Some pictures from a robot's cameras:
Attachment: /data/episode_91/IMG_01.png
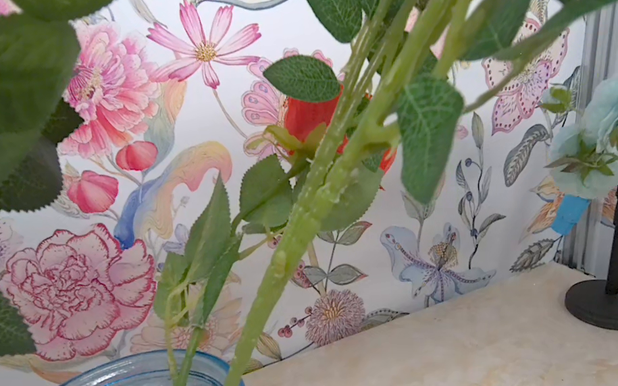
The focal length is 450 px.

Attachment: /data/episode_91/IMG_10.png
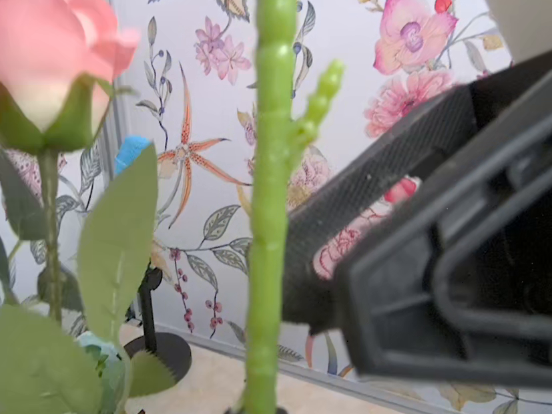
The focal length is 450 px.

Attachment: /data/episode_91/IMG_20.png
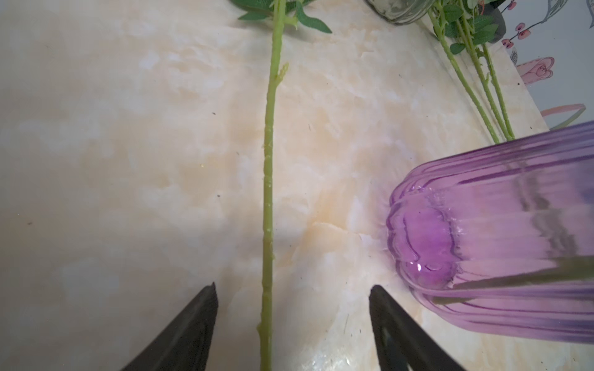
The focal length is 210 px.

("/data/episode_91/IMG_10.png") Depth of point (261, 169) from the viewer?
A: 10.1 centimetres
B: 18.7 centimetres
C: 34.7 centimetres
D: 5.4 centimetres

D

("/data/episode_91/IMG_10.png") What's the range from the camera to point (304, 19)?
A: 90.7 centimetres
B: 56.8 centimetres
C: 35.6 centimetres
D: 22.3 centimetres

B

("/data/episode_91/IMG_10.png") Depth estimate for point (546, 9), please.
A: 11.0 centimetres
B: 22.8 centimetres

A

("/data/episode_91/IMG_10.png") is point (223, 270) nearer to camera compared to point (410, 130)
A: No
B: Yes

A

